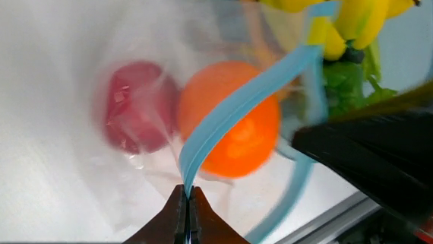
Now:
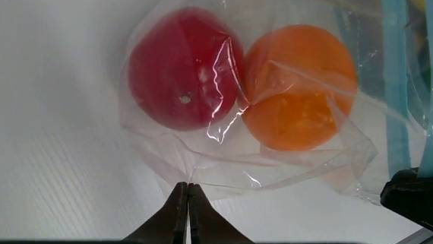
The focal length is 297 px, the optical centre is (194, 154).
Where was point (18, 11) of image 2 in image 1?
out of view
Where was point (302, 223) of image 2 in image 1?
hidden
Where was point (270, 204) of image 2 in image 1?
hidden
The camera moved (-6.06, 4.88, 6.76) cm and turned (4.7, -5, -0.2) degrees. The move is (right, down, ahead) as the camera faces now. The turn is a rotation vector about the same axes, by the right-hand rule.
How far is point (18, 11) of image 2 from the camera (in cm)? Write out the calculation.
Match in image 1: out of view, so can't triangulate
Depth by eye ≈ 21.1 cm
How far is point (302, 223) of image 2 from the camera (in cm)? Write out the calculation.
Match in image 1: hidden, so can't triangulate
Depth by eye ≈ 29.8 cm
